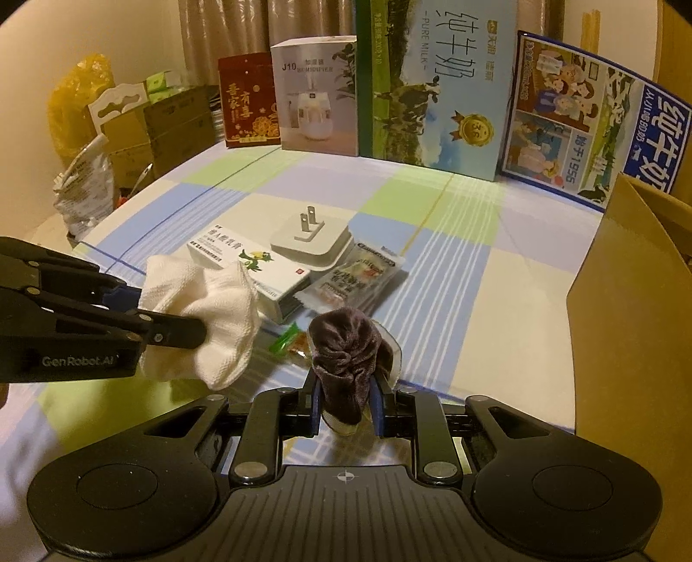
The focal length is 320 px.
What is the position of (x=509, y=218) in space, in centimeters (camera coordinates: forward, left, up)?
(33.3, -19.1, 9.4)

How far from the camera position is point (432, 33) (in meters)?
0.281

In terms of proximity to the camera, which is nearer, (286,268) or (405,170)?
(286,268)

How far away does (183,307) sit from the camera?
0.567 ft

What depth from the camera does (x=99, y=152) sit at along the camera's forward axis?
76.3cm

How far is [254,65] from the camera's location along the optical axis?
1.314 ft

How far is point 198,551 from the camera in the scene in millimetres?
34

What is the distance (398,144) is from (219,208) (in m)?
0.255

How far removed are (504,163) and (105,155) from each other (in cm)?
115.5

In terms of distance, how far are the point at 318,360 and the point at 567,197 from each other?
449mm

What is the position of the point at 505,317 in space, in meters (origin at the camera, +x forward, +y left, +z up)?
(0.234, -0.127, -0.014)

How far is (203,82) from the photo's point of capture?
4.571 ft

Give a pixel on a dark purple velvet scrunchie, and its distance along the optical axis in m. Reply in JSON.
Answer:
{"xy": [344, 350], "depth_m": 0.134}

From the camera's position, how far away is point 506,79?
0.951 feet

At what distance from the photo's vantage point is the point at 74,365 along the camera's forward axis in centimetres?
8.7

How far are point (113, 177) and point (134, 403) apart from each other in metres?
1.057

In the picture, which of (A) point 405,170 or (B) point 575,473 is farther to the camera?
(A) point 405,170

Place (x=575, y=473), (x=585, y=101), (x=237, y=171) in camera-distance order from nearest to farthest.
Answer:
(x=575, y=473), (x=585, y=101), (x=237, y=171)
